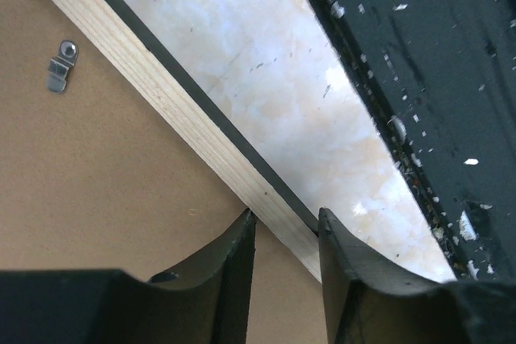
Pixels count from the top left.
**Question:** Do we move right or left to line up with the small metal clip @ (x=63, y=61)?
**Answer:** Left

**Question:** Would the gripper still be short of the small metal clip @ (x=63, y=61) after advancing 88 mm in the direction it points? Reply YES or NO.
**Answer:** NO

